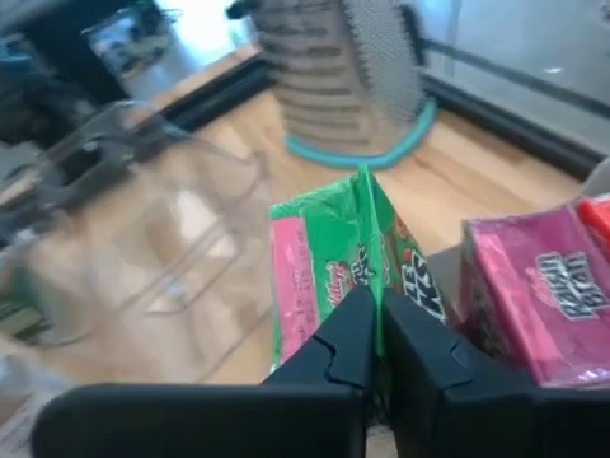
Prompt: Tell me the distance from the viewpoint to the green packet at pixel (333, 272).
(1) 0.12 m
(2) 0.17 m
Response: (1) 0.12 m

Prompt: Figure out whether the pink packet at pixel (549, 293) or the spot at pixel (65, 332) is nearer the camera.
(1) the spot at pixel (65, 332)
(2) the pink packet at pixel (549, 293)
Response: (2) the pink packet at pixel (549, 293)

Prompt: how much further is the spot at pixel (130, 267) than the spot at pixel (487, 241) from the cam
(1) 1.05 m
(2) 0.54 m
(3) 0.27 m
(4) 2.06 m
Response: (3) 0.27 m

Prompt: I'd like to know the distance between the spot at pixel (65, 332) and the pink packet at pixel (549, 293).
(1) 0.40 m
(2) 0.81 m
Response: (1) 0.40 m

Prompt: For this image, is the spot at pixel (493, 308) less than 0.067 m away from the camera?
(1) Yes
(2) No
Response: (2) No

Prompt: For this image, is the spot at pixel (239, 124) less than 0.22 m away from the camera?
(1) Yes
(2) No
Response: (2) No

